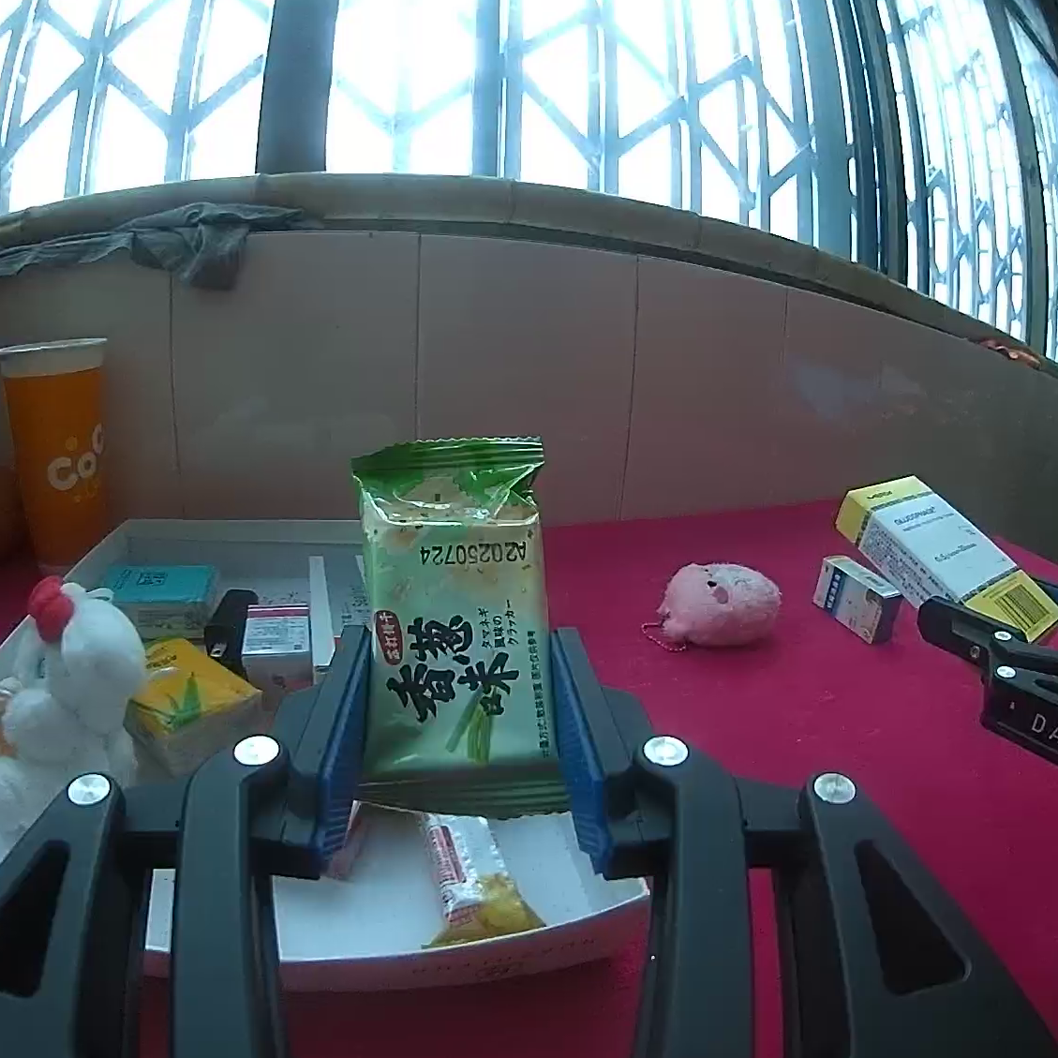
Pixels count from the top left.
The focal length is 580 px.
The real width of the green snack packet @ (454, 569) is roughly 3.6 cm.
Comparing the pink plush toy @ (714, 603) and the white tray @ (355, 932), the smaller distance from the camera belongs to the white tray.
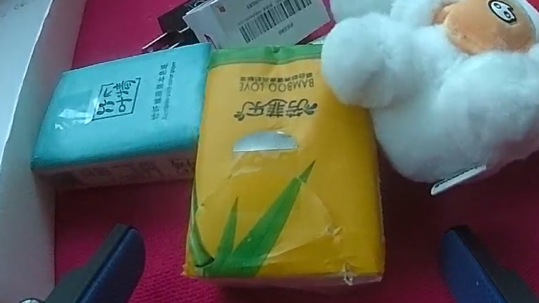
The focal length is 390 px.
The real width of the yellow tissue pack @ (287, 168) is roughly 4.7 cm.
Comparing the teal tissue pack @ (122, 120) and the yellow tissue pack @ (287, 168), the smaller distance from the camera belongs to the yellow tissue pack.
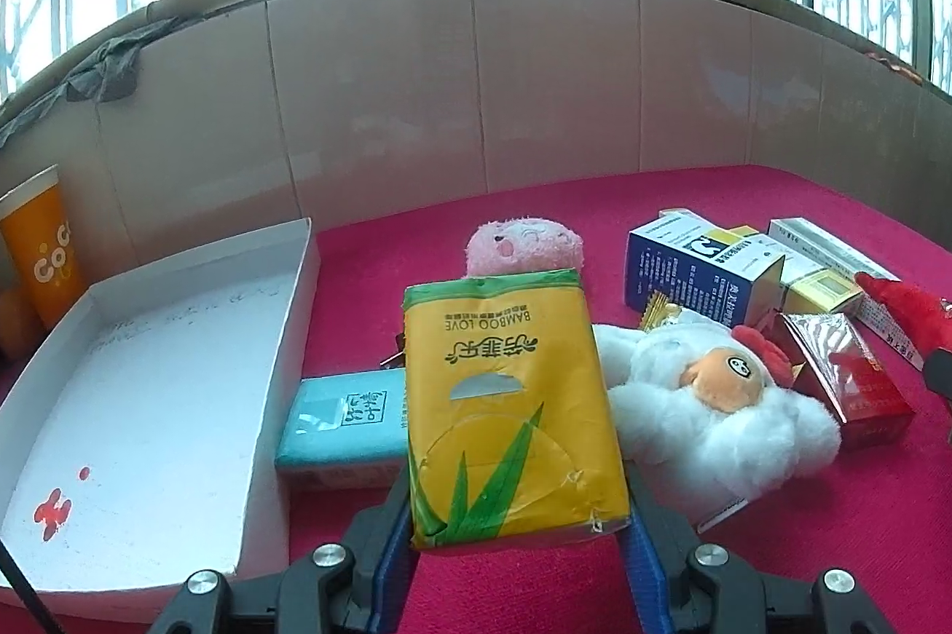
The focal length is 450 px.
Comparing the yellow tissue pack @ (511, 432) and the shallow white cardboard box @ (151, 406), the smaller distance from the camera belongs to the yellow tissue pack.
